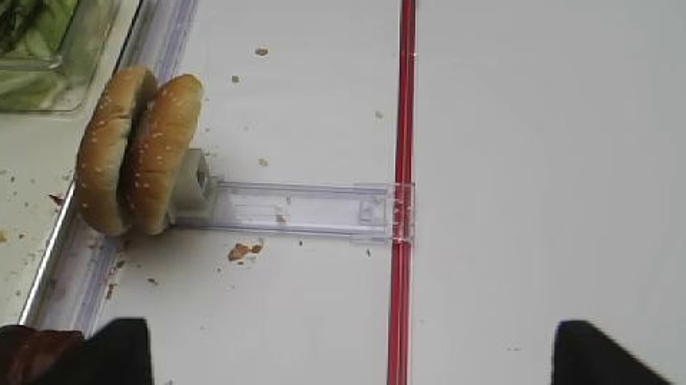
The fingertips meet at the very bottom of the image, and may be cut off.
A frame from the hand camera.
(1) Tell me the sideways distance I'd have to cover to line up with the patties located at 13,365. (in cm) Answer in JSON. Count right as positive.
Solution: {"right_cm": -13.6}
(2) Give the depth of the patties located at 13,365 relative to the camera. (in cm) Answer in JSON.
Solution: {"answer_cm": 28.4}
